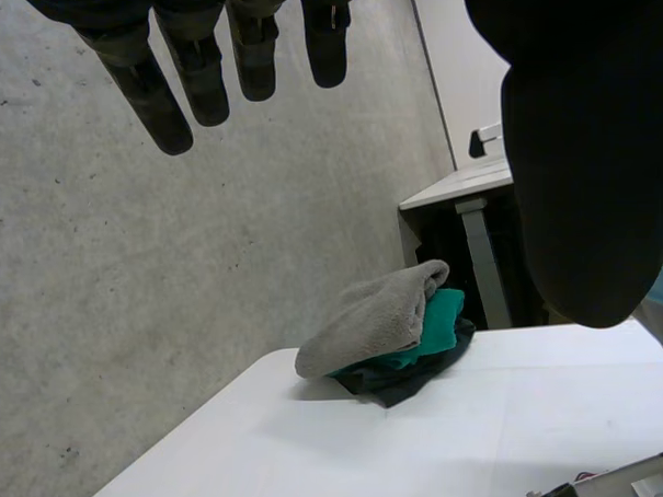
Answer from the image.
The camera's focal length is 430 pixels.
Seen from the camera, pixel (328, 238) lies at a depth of 126 centimeters.
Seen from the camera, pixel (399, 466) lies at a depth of 48 centimeters.
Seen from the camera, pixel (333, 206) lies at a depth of 133 centimeters.
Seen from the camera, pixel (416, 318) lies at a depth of 60 centimeters.
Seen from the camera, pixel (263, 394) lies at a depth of 77 centimeters.
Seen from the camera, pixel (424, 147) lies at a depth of 219 centimeters.
